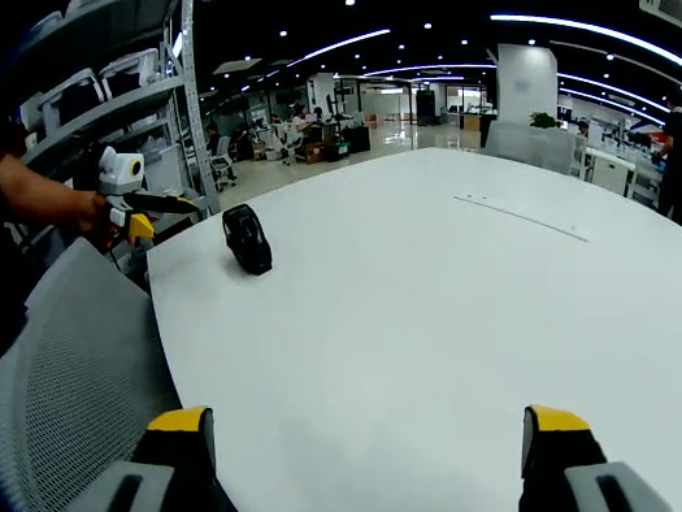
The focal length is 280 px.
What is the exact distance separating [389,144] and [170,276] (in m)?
5.242

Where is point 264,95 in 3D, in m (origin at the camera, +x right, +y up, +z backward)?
(-1.924, 3.888, -5.661)

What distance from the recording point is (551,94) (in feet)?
10.814

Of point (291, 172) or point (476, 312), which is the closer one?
point (476, 312)

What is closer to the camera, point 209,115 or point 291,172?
point 291,172

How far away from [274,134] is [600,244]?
563.0 cm

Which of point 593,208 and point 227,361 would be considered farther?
point 593,208

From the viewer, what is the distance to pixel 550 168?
93.9 cm

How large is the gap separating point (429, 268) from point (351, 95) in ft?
20.734

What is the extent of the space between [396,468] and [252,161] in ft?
20.892

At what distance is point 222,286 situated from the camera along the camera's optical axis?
365 millimetres

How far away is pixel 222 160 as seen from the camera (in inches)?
159.52

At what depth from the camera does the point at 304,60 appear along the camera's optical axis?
17.194 feet

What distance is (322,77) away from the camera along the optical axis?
5409mm

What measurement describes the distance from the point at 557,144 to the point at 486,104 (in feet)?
17.139

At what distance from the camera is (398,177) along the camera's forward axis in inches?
28.16

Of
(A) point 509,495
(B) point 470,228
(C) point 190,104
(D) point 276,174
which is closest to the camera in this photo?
(A) point 509,495

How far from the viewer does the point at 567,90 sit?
144.56 inches

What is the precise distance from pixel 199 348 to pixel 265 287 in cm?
11.8

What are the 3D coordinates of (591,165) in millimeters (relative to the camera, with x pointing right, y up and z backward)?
(2471, 1020, -1798)

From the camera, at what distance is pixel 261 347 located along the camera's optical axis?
0.257 metres

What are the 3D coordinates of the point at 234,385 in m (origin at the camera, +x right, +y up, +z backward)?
(-0.101, -0.115, -0.219)

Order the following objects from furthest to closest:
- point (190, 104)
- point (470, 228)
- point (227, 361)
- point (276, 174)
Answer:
point (276, 174), point (190, 104), point (470, 228), point (227, 361)
